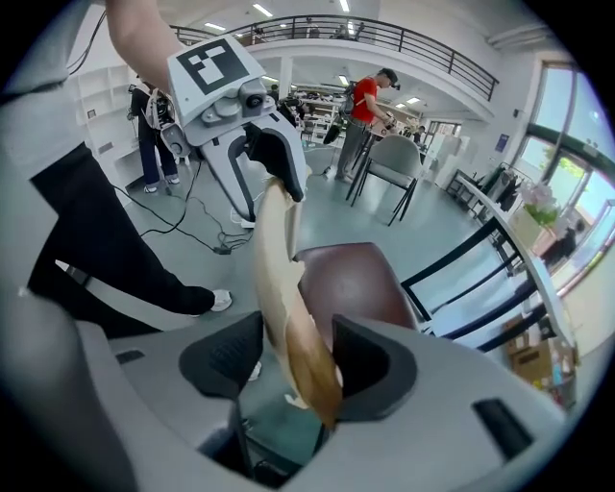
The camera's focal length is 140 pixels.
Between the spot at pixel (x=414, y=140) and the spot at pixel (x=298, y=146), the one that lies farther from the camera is the spot at pixel (x=414, y=140).
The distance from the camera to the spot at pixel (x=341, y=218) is 1.3 meters.
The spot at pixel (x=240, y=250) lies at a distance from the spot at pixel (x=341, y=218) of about 0.9 meters.
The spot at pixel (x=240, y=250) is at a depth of 1.0 meters.
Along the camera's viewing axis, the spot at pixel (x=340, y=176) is 1.8 meters out.
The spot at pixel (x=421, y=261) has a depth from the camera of 1.1 meters.
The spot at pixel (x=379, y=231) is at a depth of 1.3 meters.
